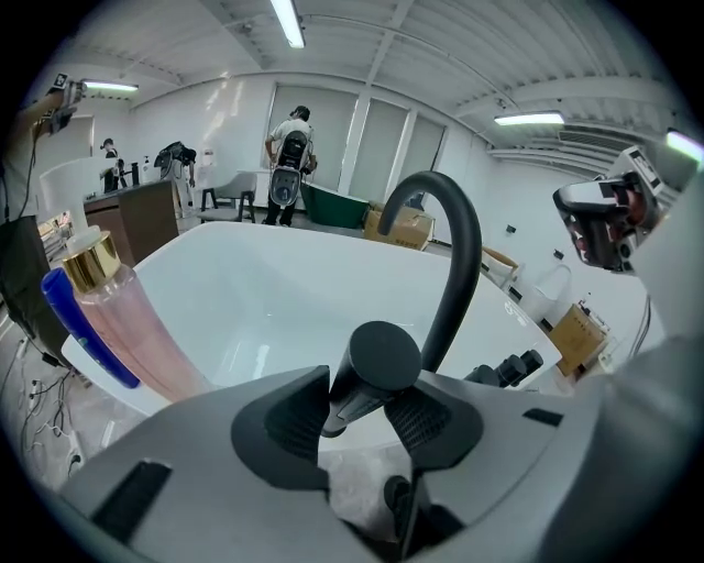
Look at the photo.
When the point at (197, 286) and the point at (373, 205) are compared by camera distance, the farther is the point at (373, 205).
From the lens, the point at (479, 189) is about 301.1 centimeters away.
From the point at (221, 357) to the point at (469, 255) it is 76.5 centimeters.
